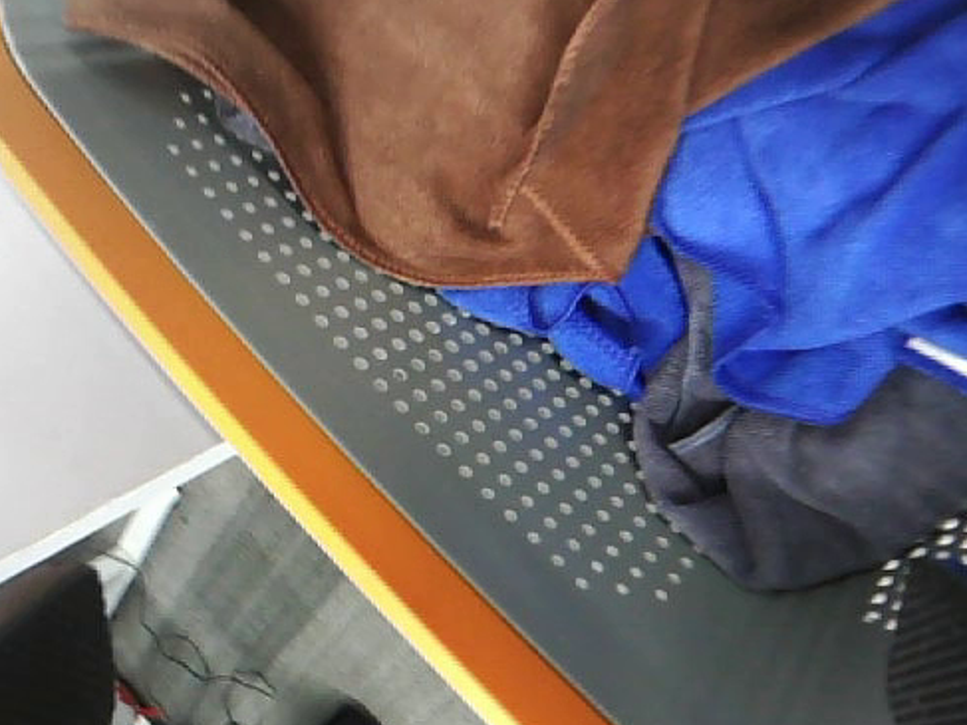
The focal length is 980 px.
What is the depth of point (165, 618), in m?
1.645
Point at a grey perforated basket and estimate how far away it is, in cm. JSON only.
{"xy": [469, 439], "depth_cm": 32.9}
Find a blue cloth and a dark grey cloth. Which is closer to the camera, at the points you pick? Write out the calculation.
Blue cloth: at (864, 219), depth ≈ 28.4 cm
Dark grey cloth: at (805, 499), depth ≈ 32.6 cm
Depths: 28.4 < 32.6
Answer: blue cloth
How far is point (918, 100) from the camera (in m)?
0.269
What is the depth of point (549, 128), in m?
0.281
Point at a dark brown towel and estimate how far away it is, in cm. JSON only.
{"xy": [469, 102], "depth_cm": 31.5}
